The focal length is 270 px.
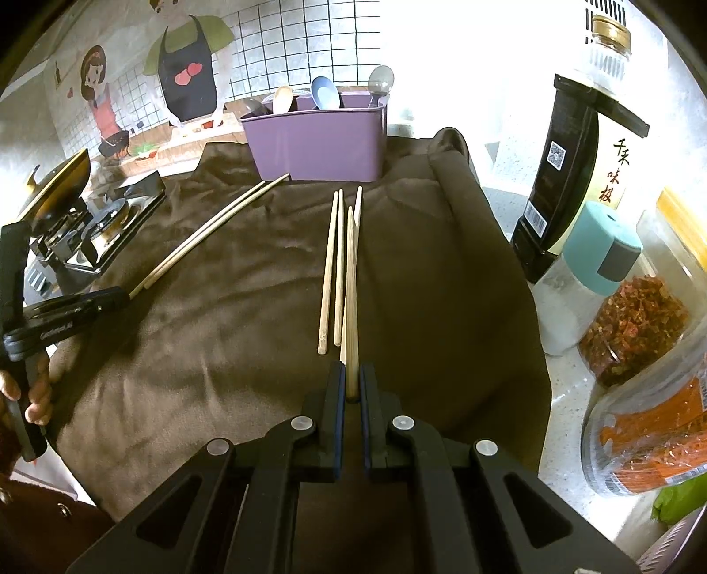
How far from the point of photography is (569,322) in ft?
0.485

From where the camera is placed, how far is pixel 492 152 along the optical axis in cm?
28.1

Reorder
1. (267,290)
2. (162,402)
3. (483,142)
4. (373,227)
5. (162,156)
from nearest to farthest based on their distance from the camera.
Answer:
(162,402) → (267,290) → (373,227) → (483,142) → (162,156)

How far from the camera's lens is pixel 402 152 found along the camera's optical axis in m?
0.366

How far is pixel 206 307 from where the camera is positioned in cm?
21.9

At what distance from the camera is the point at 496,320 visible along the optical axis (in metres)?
0.167

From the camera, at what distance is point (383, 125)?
0.286m

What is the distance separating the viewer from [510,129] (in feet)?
0.636

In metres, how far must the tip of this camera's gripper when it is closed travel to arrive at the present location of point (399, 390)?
0.051

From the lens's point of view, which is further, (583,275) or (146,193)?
(146,193)

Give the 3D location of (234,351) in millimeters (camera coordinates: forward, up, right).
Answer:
(191, -39, -89)

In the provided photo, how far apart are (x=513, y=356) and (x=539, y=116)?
0.747 feet

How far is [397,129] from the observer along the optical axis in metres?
0.385

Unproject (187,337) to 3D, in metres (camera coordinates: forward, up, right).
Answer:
(0.199, -0.032, -0.140)

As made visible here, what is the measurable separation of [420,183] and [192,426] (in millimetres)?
338

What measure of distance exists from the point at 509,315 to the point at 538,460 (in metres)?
0.095

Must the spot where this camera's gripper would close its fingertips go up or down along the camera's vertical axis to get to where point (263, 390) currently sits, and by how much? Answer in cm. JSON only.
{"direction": "down", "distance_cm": 2.5}

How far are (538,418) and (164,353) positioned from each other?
0.276 m

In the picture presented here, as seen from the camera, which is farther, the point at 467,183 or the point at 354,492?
the point at 467,183

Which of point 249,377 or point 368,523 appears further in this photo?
point 249,377

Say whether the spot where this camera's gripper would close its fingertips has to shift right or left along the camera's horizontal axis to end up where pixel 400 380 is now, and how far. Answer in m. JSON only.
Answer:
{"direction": "right", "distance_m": 0.030}

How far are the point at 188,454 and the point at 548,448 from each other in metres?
0.251

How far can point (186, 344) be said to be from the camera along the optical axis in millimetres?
196

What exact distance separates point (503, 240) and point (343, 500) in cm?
21.4

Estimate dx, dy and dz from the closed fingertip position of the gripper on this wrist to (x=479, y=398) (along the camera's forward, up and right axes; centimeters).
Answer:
(1.2, -2.2, 7.4)

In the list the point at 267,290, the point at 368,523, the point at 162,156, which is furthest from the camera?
the point at 162,156

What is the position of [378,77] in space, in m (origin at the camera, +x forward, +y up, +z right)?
(0.264, 0.289, 0.034)
